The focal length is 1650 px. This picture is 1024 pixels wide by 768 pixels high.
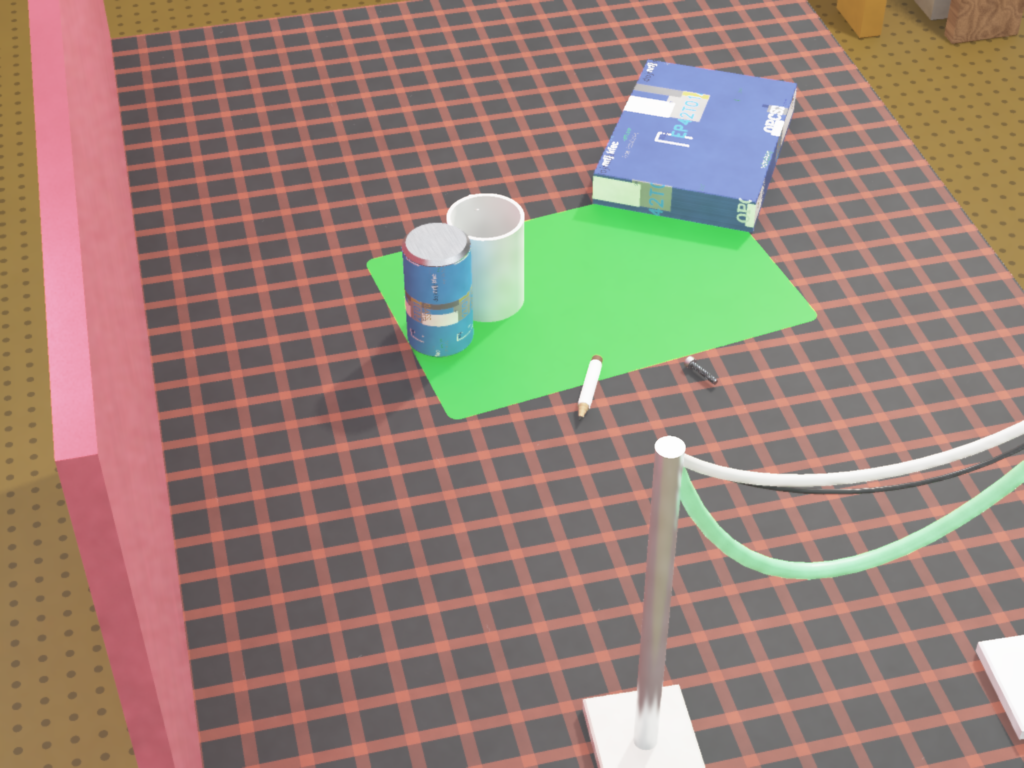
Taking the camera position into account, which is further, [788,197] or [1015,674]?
[788,197]

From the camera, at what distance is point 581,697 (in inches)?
52.28

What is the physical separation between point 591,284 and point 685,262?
107 mm

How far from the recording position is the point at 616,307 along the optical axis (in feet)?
5.535

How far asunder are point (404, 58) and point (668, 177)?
43.7cm

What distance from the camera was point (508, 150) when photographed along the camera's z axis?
1.895 m

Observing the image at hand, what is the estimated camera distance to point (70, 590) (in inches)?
91.56

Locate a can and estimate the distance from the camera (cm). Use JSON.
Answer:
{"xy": [438, 289], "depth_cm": 156.8}

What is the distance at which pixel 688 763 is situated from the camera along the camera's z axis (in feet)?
4.146

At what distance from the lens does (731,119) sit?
1864mm

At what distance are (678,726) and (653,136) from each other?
2.541 feet

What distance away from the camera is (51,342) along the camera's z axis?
844 millimetres

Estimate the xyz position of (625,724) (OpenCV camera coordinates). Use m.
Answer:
(0.089, 0.266, 1.290)

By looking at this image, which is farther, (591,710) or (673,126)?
(673,126)

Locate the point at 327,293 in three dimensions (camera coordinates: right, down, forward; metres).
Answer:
(-0.191, -0.094, 1.706)

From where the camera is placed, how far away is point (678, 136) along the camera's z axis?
1.840m

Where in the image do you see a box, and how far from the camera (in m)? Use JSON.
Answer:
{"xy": [696, 145], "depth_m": 1.827}

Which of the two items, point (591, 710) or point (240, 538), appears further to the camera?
point (240, 538)

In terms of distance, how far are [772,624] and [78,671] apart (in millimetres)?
1175
